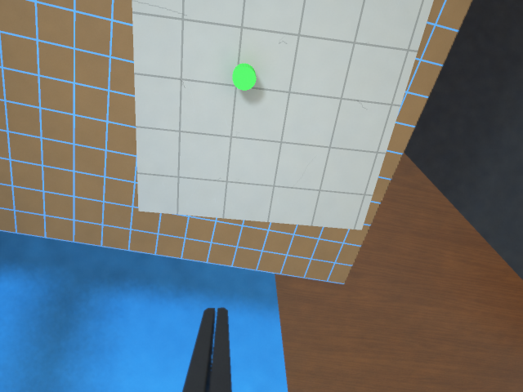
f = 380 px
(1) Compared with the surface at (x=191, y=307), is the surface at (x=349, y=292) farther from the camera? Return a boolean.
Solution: true
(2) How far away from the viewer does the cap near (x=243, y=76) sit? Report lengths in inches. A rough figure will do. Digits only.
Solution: 13
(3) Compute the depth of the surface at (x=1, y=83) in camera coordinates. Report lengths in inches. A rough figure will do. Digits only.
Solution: 13
